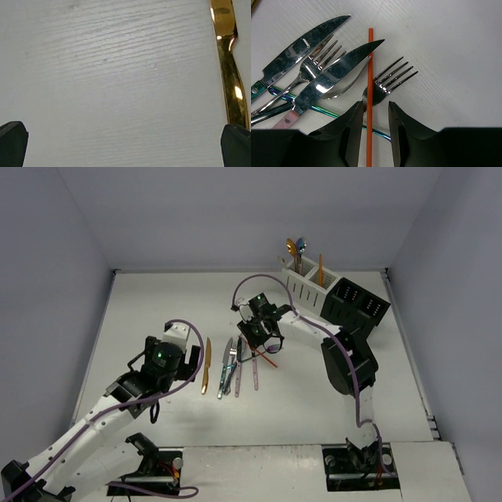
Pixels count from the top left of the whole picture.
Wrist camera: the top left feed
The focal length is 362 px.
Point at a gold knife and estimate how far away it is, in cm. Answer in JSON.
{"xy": [222, 19], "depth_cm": 30.4}
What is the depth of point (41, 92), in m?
0.327
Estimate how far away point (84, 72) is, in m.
0.322
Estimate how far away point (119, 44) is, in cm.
31.9
